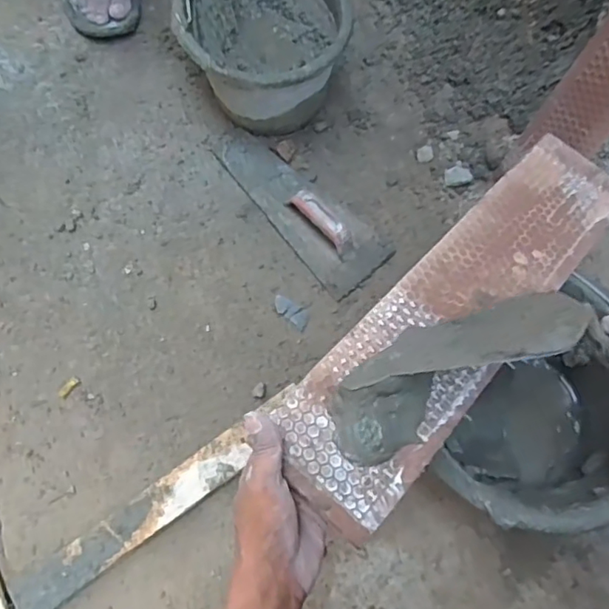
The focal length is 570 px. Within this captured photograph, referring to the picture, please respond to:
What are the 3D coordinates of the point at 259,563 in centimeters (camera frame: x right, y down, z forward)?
(-3.0, 17.0, 37.1)

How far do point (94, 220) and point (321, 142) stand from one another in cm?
34.1

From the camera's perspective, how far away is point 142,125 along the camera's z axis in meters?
0.85

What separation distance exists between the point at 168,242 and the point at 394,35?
489mm

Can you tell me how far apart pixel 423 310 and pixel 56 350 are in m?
0.47

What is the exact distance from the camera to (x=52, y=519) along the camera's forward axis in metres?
0.64

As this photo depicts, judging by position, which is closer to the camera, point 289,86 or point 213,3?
point 289,86

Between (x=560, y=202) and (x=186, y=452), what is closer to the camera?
(x=560, y=202)

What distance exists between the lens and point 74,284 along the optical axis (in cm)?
75.4

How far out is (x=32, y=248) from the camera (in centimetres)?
77.6

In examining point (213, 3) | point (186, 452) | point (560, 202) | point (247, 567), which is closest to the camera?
point (247, 567)

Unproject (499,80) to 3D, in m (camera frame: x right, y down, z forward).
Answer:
(0.289, -0.331, 0.847)

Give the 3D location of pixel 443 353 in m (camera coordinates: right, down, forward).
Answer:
(0.103, 0.036, 0.421)

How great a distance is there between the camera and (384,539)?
0.64 meters

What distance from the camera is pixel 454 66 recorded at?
0.87 meters

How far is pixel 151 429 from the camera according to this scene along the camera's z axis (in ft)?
2.25

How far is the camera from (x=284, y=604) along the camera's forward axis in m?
0.37

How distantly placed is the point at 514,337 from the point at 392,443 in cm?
12.3

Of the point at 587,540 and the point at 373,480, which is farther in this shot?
the point at 587,540

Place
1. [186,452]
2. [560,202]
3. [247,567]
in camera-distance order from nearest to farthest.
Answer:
1. [247,567]
2. [560,202]
3. [186,452]

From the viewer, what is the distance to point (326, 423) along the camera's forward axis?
0.44 metres

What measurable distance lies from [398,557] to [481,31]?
0.75 metres

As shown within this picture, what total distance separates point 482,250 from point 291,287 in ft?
0.91
